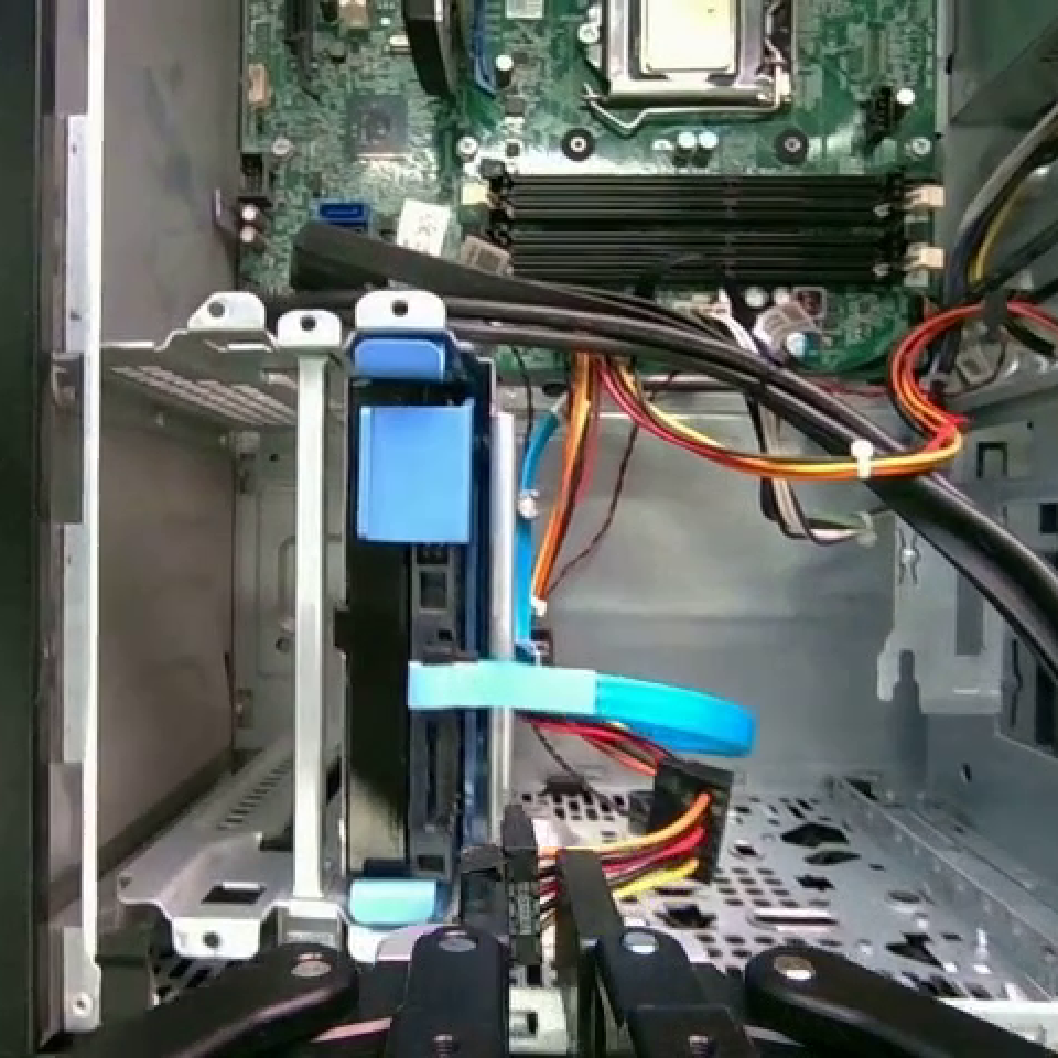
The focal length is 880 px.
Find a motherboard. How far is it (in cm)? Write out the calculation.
Position in the image: (686, 153)
Edges: (241, 188), (935, 188)
Apparent size = 935 - 241 = 694 px
Actual size ≈ 23.6 cm
Depth = focal length × actual size / apparent size = 880 × 23.6 / 694 = 29.9 cm
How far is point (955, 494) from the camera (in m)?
0.22
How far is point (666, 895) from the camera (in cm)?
22.7
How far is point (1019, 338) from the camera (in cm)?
29.2
